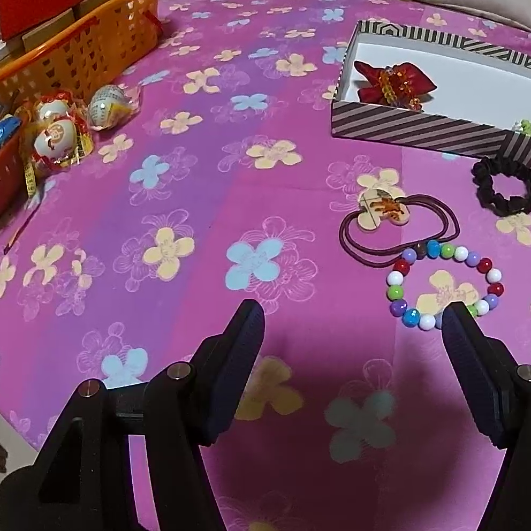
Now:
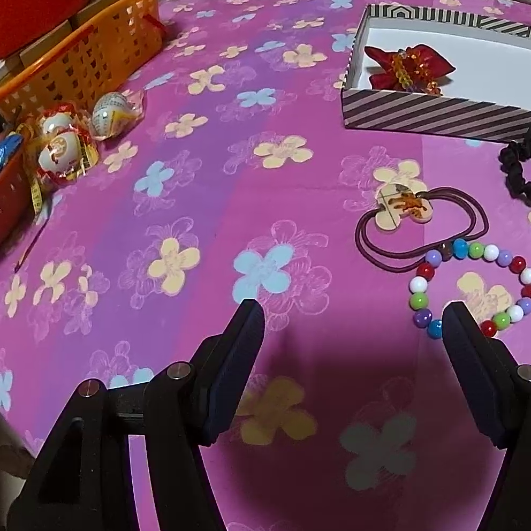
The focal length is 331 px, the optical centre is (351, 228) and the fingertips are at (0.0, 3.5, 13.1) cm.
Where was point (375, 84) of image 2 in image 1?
[362, 98]
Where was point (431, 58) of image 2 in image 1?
[415, 76]
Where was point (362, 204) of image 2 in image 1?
[346, 206]
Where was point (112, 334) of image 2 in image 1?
[106, 315]
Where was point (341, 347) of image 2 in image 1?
[326, 331]
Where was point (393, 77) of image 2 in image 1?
[379, 92]
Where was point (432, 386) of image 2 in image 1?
[408, 368]
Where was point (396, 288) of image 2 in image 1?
[375, 280]
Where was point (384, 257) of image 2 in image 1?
[364, 253]
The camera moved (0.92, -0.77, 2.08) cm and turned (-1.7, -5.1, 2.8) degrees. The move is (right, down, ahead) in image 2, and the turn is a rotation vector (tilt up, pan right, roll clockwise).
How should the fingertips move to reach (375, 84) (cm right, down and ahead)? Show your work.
Match in image 1: (362, 98)
Lens distortion: too large to triangulate
Depth by eye ≈ 24.2 cm
Right of the camera ≈ 1.9 cm
Down from the camera ≈ -11.2 cm
From the fingertips = (right, down, depth) - fingertips = (1.9, -11.2, 24.2) - (0.0, 3.5, 13.1) = (1.9, -14.7, 11.1) cm
Between the fingers? no
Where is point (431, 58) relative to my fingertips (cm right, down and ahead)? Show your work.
Match in image 1: (415, 76)
Lens distortion: too large to triangulate
Depth by eye ≈ 27.8 cm
Right of the camera ≈ 7.6 cm
Down from the camera ≈ -16.1 cm
From the fingertips = (right, down, depth) - fingertips = (7.6, -16.1, 27.8) - (0.0, 3.5, 13.1) = (7.6, -19.6, 14.7) cm
Between the fingers? no
